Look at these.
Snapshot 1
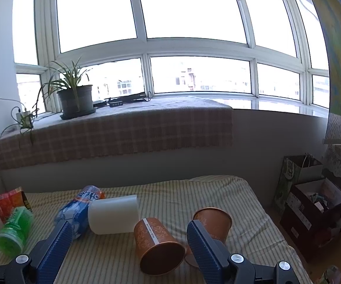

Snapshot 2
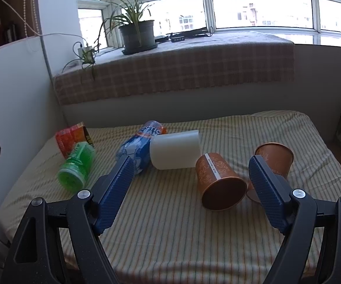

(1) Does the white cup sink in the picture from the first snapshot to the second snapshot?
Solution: no
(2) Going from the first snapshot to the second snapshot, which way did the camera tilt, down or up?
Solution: down
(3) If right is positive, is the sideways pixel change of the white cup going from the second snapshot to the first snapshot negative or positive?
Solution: negative
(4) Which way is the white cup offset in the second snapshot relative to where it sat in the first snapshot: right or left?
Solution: right
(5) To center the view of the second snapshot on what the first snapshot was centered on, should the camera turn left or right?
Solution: right
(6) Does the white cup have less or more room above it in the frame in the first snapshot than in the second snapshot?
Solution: more
